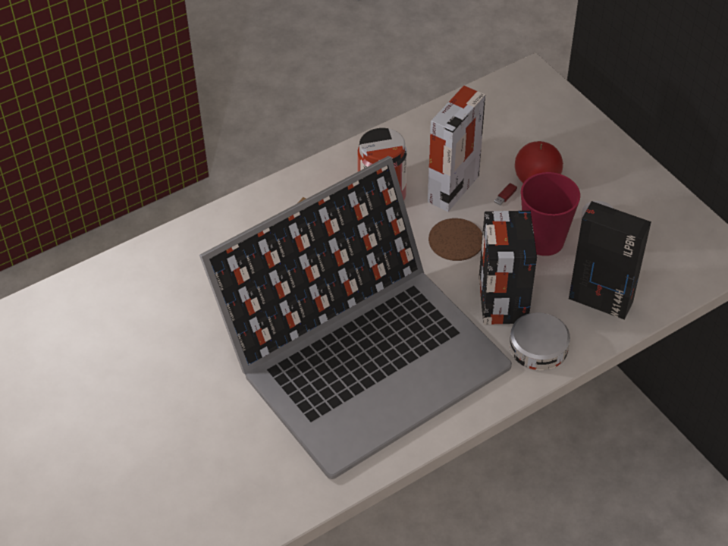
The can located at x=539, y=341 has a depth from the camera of 1.9 m.
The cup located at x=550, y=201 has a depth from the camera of 2.1 m.
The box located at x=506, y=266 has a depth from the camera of 1.9 m.
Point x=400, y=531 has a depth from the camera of 2.6 m.
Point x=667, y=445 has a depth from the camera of 2.7 m.
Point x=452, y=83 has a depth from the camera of 3.4 m.
